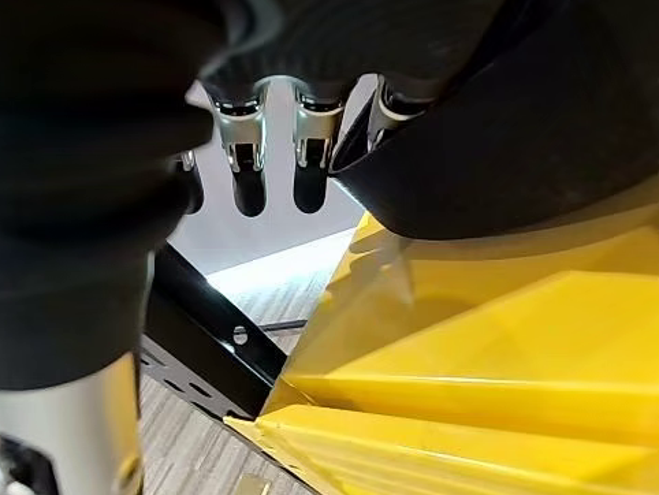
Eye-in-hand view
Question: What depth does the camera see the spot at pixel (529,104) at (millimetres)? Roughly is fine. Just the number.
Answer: 119

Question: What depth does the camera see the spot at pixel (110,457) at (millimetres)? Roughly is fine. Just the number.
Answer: 75

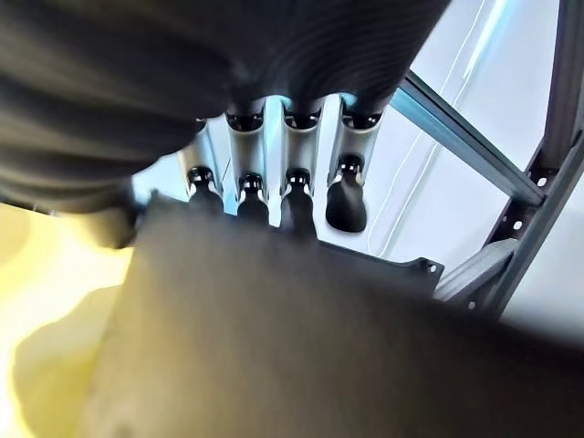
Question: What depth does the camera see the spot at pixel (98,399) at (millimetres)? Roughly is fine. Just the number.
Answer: 85

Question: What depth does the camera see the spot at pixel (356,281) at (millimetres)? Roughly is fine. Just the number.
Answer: 81

